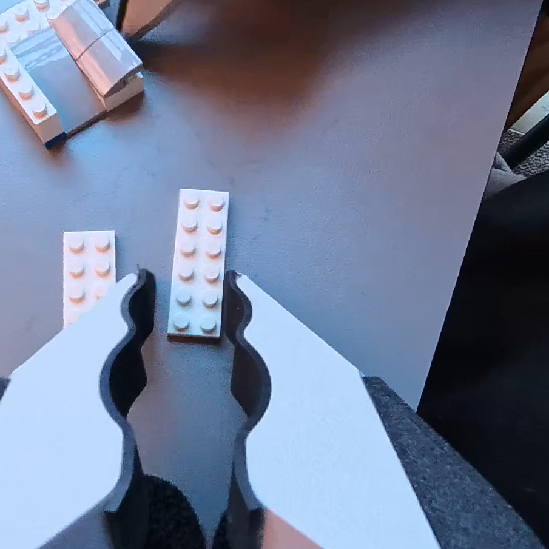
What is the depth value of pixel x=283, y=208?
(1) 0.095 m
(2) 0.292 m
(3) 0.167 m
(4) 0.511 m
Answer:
3
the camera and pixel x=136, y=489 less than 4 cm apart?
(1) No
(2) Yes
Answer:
1
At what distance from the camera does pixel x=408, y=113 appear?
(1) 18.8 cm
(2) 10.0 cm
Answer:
1
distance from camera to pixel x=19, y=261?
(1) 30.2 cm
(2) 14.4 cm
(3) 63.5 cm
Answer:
2
